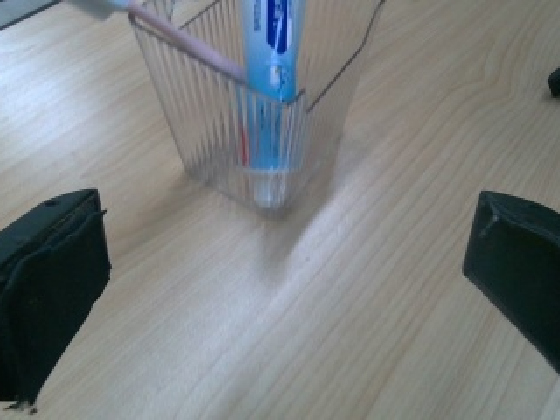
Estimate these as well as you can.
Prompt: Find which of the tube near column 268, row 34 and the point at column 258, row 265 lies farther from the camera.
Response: The point at column 258, row 265, it's more distant.

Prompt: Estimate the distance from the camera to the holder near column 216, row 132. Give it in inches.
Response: The holder near column 216, row 132 sits about 7.9 inches away.

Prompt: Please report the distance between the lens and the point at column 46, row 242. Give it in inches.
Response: Depth: 2.7 inches.

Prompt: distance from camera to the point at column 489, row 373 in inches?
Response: Depth: 8.2 inches.

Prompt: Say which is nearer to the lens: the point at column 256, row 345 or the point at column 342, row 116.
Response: Going with the point at column 256, row 345.

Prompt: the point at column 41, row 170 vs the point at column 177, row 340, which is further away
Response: The point at column 41, row 170 is the more distant one.

